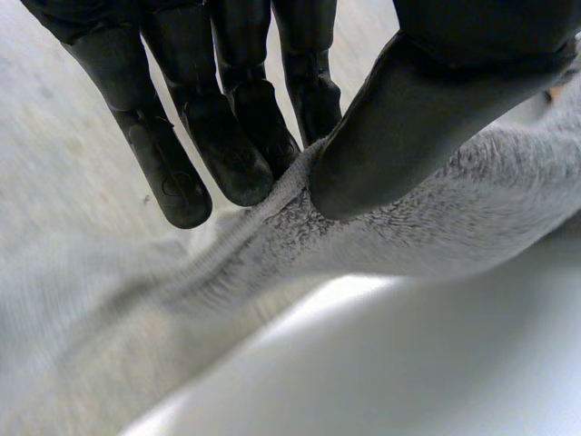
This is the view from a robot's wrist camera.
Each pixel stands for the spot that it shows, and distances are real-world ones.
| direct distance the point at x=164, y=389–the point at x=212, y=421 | 13.6 centimetres |
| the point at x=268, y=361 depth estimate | 51.6 centimetres |
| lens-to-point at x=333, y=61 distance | 77.5 centimetres |
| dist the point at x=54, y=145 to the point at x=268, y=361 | 43.8 centimetres |
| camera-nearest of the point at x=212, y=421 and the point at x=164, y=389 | the point at x=212, y=421 |
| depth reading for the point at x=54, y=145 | 50.9 centimetres |
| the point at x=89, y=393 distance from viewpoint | 49.3 centimetres |
